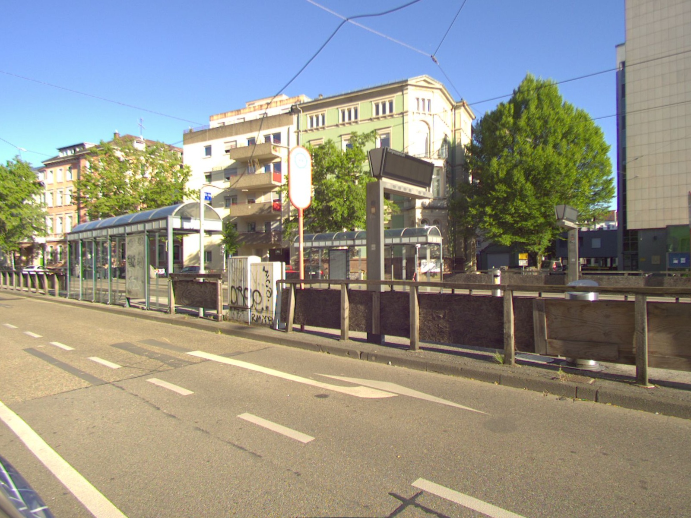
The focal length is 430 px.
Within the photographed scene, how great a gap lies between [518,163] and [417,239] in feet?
49.0

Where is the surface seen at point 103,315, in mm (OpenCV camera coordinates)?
(-7063, 1601, 12588)

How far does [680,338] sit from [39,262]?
2932 inches

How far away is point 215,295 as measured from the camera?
9930 mm

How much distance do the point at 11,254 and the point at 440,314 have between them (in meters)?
78.9

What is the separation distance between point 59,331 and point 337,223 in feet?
80.2

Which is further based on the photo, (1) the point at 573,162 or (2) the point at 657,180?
(2) the point at 657,180

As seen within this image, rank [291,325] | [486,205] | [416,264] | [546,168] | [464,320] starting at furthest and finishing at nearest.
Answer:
[486,205], [546,168], [416,264], [291,325], [464,320]

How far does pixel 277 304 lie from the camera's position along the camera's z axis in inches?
344

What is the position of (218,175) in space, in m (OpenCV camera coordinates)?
(-13.39, -8.58, 45.35)

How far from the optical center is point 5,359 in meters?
6.82

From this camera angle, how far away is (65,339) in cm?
858

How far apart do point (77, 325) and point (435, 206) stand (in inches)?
1125

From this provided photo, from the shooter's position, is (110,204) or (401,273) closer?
(401,273)

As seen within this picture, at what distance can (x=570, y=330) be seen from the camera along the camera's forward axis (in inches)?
199

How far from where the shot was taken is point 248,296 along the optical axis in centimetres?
919

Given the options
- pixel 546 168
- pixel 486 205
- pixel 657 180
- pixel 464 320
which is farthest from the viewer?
pixel 657 180

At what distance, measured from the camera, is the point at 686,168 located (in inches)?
1234

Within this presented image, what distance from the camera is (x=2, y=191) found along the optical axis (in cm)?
5158

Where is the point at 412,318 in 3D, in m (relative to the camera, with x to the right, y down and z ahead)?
(1.00, 0.86, 6.42)

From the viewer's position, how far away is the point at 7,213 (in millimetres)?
53025

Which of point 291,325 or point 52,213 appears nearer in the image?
point 291,325

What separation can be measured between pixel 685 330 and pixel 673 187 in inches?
1376
